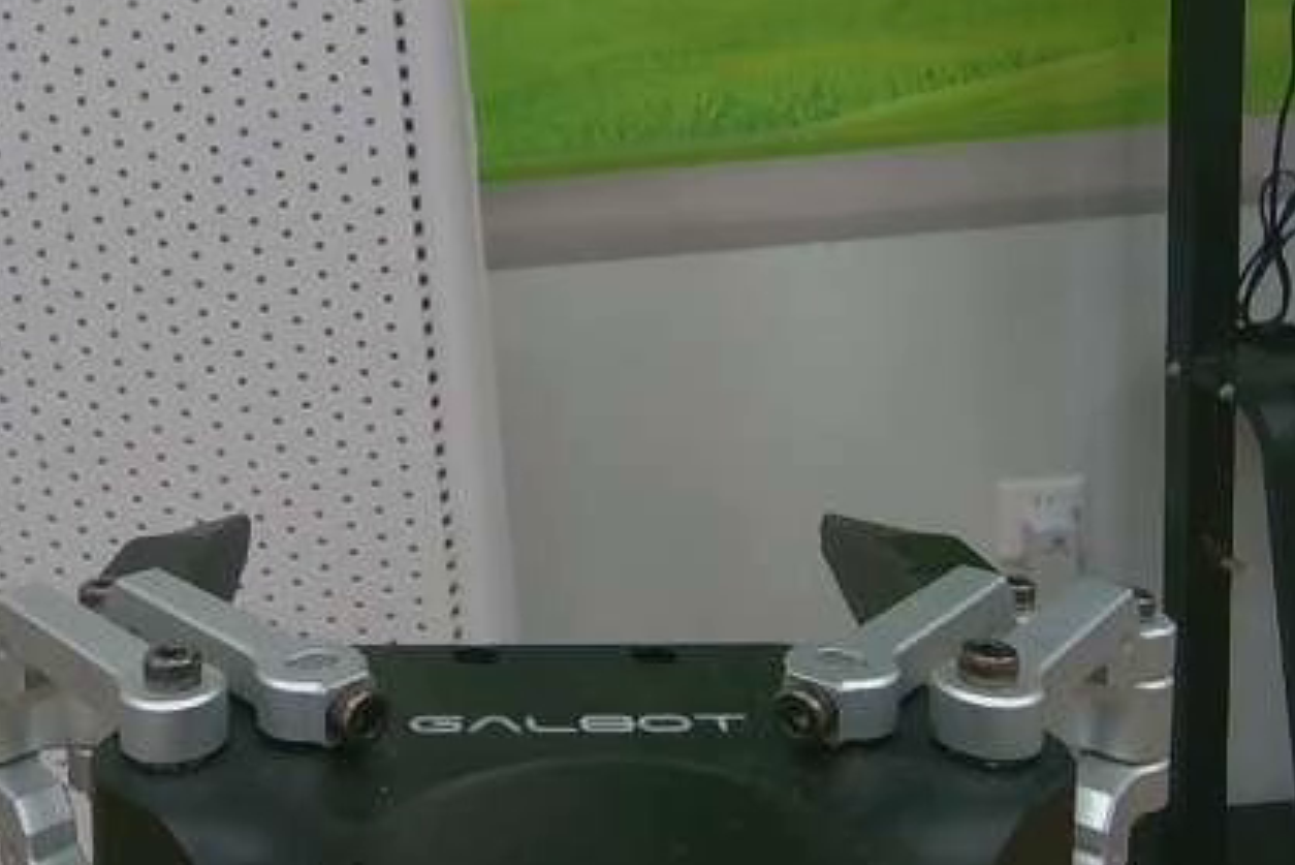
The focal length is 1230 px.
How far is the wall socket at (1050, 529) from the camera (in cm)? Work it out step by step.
Physical size ≈ 8.0 cm
Edges: (996, 527), (1082, 531)
Apparent size = √((1082 − 996)² + (531 − 527)²) = 86 px
Distance = focal length × physical size ÷ apparent size = 1230 × 8.0 ÷ 86 = 114.4 cm
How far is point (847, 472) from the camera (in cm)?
121.6
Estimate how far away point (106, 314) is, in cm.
67.1
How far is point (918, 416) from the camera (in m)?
1.203
